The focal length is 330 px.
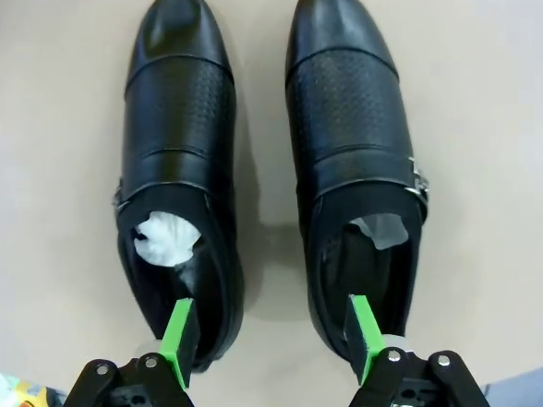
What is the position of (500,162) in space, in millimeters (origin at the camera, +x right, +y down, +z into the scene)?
(205, -38, 252)

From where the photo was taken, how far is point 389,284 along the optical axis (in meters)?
0.208

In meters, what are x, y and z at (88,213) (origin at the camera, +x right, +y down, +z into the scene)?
(-0.166, 0.008, 0.274)

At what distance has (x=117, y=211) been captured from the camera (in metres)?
0.188

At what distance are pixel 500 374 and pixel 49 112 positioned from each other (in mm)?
557

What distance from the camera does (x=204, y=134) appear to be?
194 millimetres

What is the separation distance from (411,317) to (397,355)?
0.699ft

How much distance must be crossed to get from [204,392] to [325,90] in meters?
0.302

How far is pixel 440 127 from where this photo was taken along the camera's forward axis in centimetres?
25.0

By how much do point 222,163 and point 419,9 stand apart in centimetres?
21.3

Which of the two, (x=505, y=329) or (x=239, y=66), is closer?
(x=239, y=66)

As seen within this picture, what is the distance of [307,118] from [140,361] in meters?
0.161

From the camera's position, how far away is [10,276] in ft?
0.955

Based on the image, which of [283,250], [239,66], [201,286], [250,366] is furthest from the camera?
[250,366]

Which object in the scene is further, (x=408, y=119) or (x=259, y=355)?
(x=259, y=355)

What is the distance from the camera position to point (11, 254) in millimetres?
286

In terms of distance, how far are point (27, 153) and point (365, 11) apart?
325 mm

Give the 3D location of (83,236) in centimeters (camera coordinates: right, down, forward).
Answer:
(-17.5, 3.0, 27.8)

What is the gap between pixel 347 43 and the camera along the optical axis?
0.200 m

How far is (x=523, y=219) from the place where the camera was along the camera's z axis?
0.259 meters

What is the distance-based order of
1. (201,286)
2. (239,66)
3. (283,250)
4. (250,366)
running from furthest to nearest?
(250,366) > (283,250) > (239,66) > (201,286)

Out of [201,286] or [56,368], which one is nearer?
[201,286]

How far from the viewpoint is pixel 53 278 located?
28.8cm
